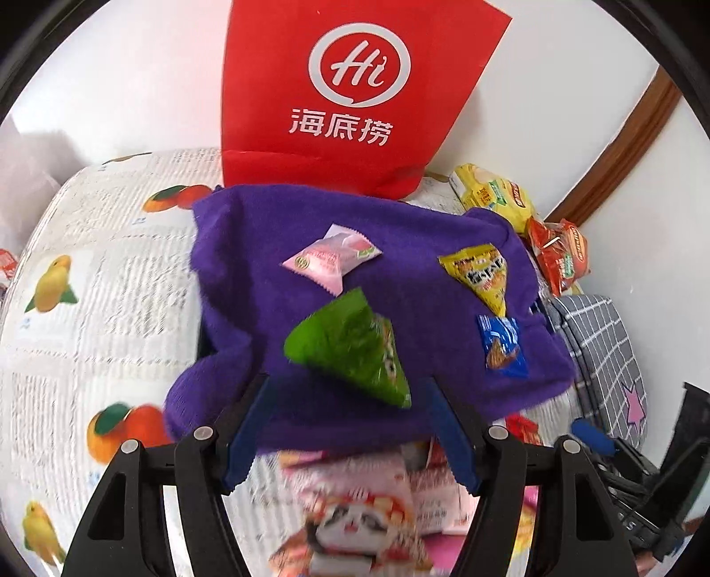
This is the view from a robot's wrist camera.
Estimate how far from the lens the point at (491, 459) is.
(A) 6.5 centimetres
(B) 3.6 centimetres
(A) 6.5 centimetres
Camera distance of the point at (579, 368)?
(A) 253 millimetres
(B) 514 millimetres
(A) 253 millimetres
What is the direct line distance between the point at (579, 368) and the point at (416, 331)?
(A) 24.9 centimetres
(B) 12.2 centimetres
(A) 24.9 centimetres
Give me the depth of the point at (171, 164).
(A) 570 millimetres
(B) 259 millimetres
(B) 259 millimetres
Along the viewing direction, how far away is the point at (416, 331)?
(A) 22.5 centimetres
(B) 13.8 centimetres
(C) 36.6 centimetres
(A) 22.5 centimetres
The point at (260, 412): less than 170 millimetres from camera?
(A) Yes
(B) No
(A) Yes
